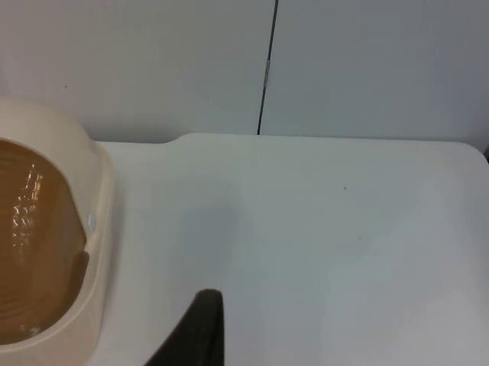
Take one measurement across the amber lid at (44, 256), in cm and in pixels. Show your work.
Actual span: about 14.1 cm
Opposite edges: (44, 158), (44, 329)
Apparent span = 329 - 158 = 171 px
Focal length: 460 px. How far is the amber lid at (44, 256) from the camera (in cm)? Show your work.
Distance = focal length * actual span / apparent span = 460 * 14.1 / 171 = 37.9 cm
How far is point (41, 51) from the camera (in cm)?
62.5
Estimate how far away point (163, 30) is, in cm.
60.4
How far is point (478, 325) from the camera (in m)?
0.563
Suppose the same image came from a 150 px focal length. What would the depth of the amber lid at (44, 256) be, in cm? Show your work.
Distance = focal length * actual span / apparent span = 150 * 14.1 / 171 = 12.4 cm
